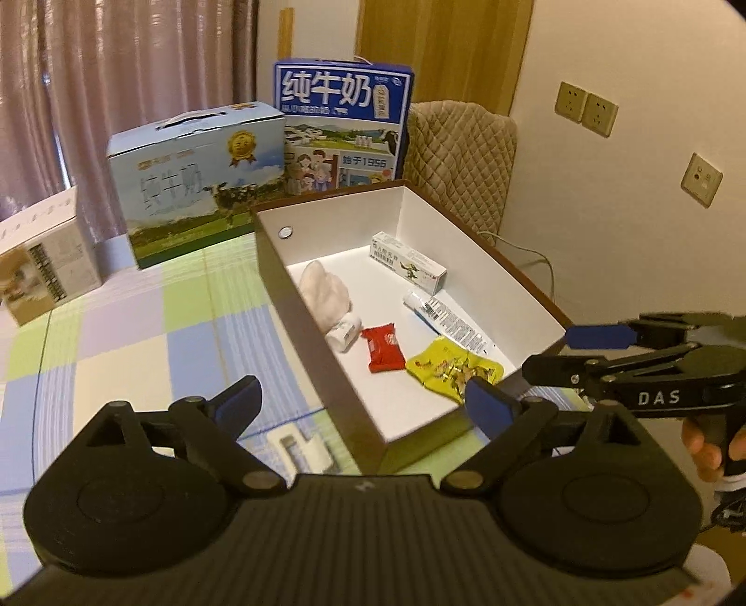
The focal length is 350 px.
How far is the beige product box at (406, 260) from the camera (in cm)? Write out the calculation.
Actual size: about 4.5 cm
Edge pixels: (399, 274), (414, 249)
Size in pixels = sqrt((414 - 399)^2 + (274 - 249)^2) = 29 px
Depth = focal length * actual size / size in pixels = 350 * 4.5 / 29 = 54.3 cm
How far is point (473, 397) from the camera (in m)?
0.128
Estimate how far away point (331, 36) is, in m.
0.589
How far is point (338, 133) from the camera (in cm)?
54.0
